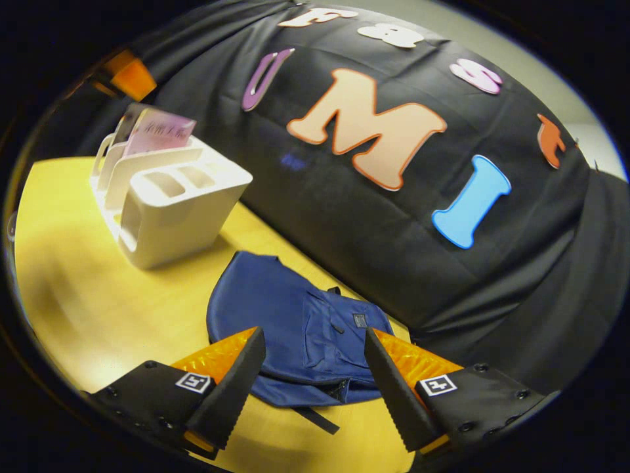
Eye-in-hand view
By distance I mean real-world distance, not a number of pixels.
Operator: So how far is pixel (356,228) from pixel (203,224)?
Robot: ~0.408m.
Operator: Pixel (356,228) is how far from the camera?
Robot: ~0.590m.
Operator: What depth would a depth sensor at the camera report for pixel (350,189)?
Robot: ~0.564m.
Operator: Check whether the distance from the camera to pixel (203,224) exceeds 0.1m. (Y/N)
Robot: Y.
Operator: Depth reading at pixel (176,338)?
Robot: ~0.183m.
